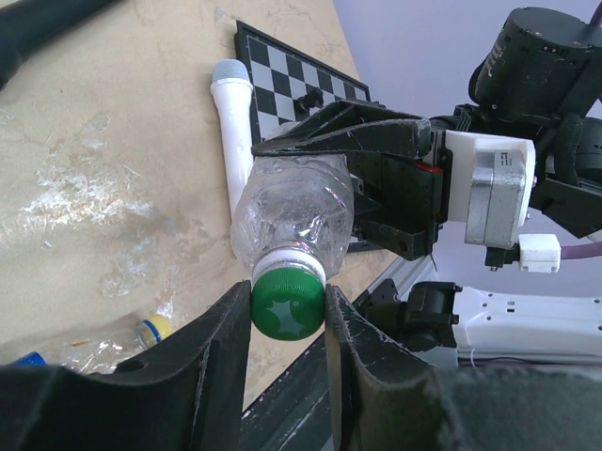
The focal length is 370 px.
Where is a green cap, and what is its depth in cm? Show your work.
Position in the image: (287, 300)
Endpoints: (288, 268), (288, 339)
Apparent size = 339 − 268 = 71 px
Physical size ≈ 2.8 cm
Distance from the camera = focal length × physical size ÷ apparent size = 370 × 2.8 ÷ 71 = 14.6 cm
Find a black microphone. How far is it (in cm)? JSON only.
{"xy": [30, 23], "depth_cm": 28.2}
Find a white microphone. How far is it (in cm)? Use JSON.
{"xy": [230, 85], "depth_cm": 41.6}
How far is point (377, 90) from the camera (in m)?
0.75
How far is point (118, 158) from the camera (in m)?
0.35
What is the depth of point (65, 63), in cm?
32.7
